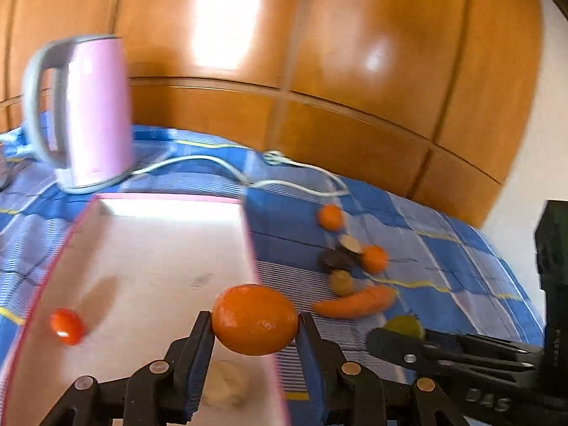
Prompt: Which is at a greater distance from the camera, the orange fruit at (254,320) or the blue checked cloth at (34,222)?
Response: blue checked cloth

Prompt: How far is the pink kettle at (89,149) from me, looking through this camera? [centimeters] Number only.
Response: 28.6

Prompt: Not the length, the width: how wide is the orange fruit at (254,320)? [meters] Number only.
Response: 0.037

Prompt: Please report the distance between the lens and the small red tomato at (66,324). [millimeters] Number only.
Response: 148

